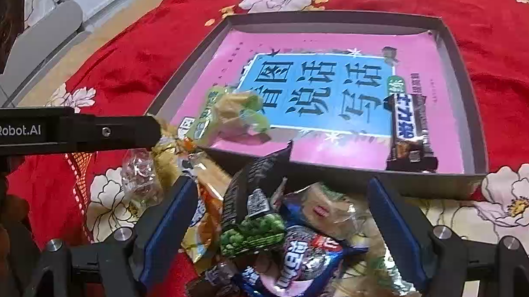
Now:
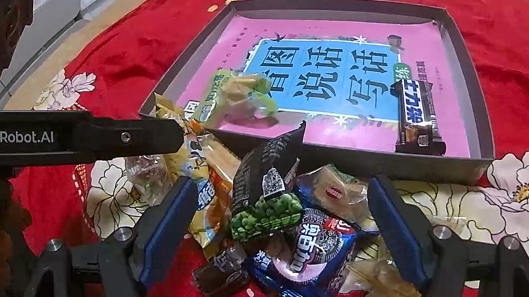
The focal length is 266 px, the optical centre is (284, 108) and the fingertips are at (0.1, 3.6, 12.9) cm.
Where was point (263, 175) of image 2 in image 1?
[248, 195]
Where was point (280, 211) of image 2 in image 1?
[265, 230]
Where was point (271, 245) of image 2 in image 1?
[259, 262]
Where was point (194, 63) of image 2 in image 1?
[190, 78]
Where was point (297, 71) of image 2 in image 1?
[291, 87]
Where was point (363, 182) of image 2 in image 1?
[352, 199]
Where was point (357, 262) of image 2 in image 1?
[345, 279]
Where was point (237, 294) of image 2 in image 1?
out of view
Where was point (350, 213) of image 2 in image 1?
[337, 231]
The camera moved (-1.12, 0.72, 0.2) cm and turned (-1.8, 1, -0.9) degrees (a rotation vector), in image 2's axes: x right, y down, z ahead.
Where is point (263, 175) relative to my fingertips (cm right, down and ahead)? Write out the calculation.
Match in image 1: (248, 195)
Lens distortion: small
Corrected for the turn = (248, 195) rotated by (1.8, -1, 0.9) degrees = (242, 185)
Parallax in x = 242 - 263 = -21 px
Pixels from centre = 242 - 284 = -42 px
Depth = (focal length * move right - pixels from centre * move ahead) / parallax = (266 * (-1.12) - (-42) * 0.2) / (-21) = (-297.92 - (-8.4)) / (-21) = -289.52 / (-21) = 13.8 cm
Right of the camera = (x - centre x) * depth / focal length = (263 - 284) * 13.8 / 266 = -1.1 cm
Down from the camera = (y - centre y) * depth / focal length = (175 - 108) * 13.8 / 266 = 3.5 cm
From the fingertips = (right, down, depth) - fingertips = (-1.1, 3.5, 13.8) - (0.1, 3.6, 12.9) = (-1.2, -0.1, 0.9) cm
Is that point where the fingertips would close? maybe
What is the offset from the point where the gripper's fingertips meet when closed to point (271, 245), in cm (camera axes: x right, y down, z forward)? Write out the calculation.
Match in image 1: (259, 262)
Lens distortion: too large to triangulate
Depth: about 13.9 cm
Right of the camera: about -0.7 cm
Down from the camera: about 8.0 cm
From the fingertips = (right, down, depth) - fingertips = (-0.7, 8.0, 13.9) - (0.1, 3.6, 12.9) = (-0.8, 4.4, 1.0) cm
Is that point where the fingertips would close? no
